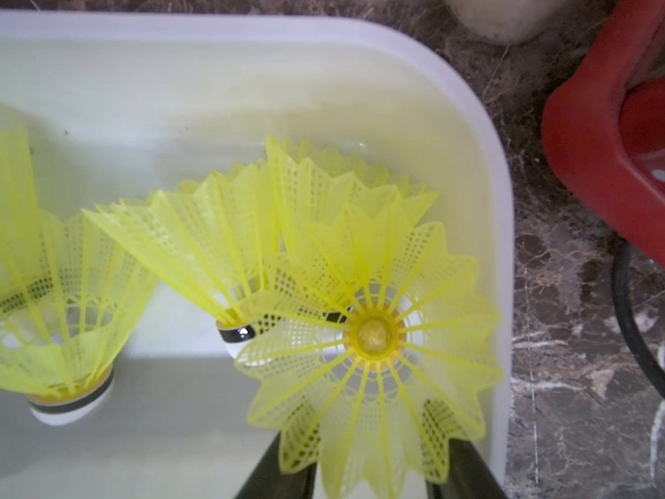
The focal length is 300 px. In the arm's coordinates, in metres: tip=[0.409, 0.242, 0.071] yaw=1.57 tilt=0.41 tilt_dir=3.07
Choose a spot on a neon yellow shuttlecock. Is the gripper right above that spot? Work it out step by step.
Neon yellow shuttlecock: at (202, 234)
Going straight down, the gripper lands at: (372, 418)
Error right in the picture: about -0.055 m
Error up in the picture: about 0.053 m
Picture right, in the arm's axes = (cos(yaw), sin(yaw)) = (cos(1.57), sin(1.57)) = (0.001, 1.000)
Picture up, in the arm's axes = (-sin(yaw), cos(yaw)) = (-1.000, 0.001)
Move = error right * picture right + error up * picture up = -0.055 * (0.001, 1.000) + 0.053 * (-1.000, 0.001) = (-0.053, -0.055) m
New position = tip + move = (0.409, 0.242) + (-0.053, -0.055) = (0.356, 0.187) m
Length of the move = sqrt((-0.053)^2 + (-0.055)^2) = 0.076 m
Lined up (within 0.02 m)? 0.076 >= 0.02, so no
